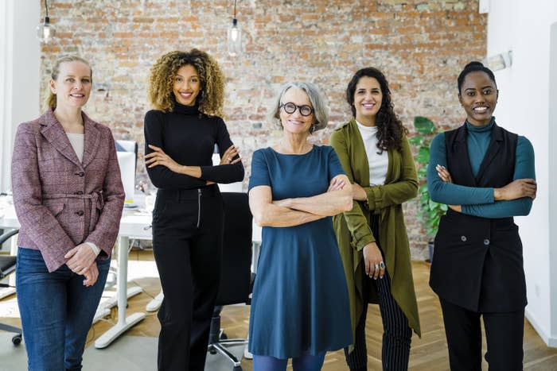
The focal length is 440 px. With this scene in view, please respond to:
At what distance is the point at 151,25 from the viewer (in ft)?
19.6

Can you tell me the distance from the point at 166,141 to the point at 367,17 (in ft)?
14.4

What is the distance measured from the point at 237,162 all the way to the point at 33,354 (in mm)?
1243

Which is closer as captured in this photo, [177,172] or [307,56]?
[177,172]

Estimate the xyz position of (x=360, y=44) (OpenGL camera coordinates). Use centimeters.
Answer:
(106, 182, -575)

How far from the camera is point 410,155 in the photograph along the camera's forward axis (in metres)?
2.38

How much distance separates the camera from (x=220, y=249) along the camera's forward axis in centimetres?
225

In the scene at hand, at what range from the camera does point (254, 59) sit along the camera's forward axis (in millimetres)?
5883

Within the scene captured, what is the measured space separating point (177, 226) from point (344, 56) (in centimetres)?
434

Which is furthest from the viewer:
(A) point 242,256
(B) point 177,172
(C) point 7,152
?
(C) point 7,152

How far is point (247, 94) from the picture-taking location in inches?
234

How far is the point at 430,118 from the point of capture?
569 centimetres

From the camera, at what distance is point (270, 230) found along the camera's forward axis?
1.76 meters

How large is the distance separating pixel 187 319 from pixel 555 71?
120 inches

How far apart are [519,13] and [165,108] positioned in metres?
3.53

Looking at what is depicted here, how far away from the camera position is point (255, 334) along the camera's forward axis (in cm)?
167

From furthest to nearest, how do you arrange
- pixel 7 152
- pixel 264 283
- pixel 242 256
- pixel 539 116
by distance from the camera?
pixel 7 152 → pixel 539 116 → pixel 242 256 → pixel 264 283

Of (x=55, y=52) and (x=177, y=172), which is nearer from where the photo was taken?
(x=177, y=172)

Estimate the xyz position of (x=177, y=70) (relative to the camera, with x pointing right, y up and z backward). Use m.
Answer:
(-0.51, 0.58, -2.24)

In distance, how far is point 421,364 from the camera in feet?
9.36

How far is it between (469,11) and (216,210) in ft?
16.1

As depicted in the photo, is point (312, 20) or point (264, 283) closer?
point (264, 283)

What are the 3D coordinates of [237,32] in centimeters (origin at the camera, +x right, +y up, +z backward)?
(-45, 168, -489)
